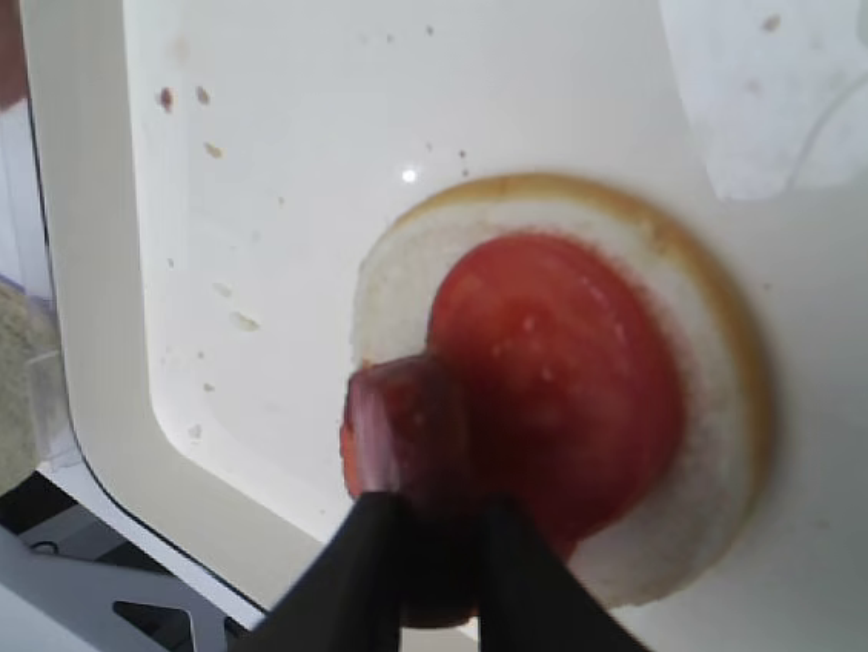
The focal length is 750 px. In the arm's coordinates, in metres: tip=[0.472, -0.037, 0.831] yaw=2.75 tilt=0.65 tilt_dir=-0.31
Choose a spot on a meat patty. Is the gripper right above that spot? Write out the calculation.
Meat patty: at (407, 423)
Going straight down, the gripper lands at: (439, 553)
Error right in the image ≈ -0.007 m
Error up in the image ≈ 0.022 m
Image right, in the arm's axes = (cos(yaw), sin(yaw)) = (cos(2.75), sin(2.75)) = (-0.924, 0.382)
Image up, in the arm's axes = (-sin(yaw), cos(yaw)) = (-0.382, -0.924)
Move = error right × image right + error up × image up = -0.007 × (-0.924, 0.382) + 0.022 × (-0.382, -0.924) = (-0.002, -0.023) m
New position = tip + move = (0.472, -0.037) + (-0.002, -0.023) = (0.470, -0.060) m
Distance to move = √((-0.002)² + (-0.023)²) = 0.023 m
Lined up (within 0.02 m)? 0.023 ≥ 0.02, so no
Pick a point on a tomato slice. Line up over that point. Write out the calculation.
Tomato slice: at (558, 386)
Going straight down, the gripper lands at: (439, 553)
Error right in the image ≈ 0.003 m
Error up in the image ≈ 0.017 m
Image right, in the arm's axes = (cos(yaw), sin(yaw)) = (cos(2.75), sin(2.75)) = (-0.924, 0.382)
Image up, in the arm's axes = (-sin(yaw), cos(yaw)) = (-0.382, -0.924)
Move = error right × image right + error up × image up = 0.003 × (-0.924, 0.382) + 0.017 × (-0.382, -0.924) = (-0.009, -0.015) m
New position = tip + move = (0.472, -0.037) + (-0.009, -0.015) = (0.463, -0.052) m
Distance to move = √((-0.009)² + (-0.015)²) = 0.017 m
Lined up to begin with (within 0.02 m)? 0.017 < 0.02, so yes
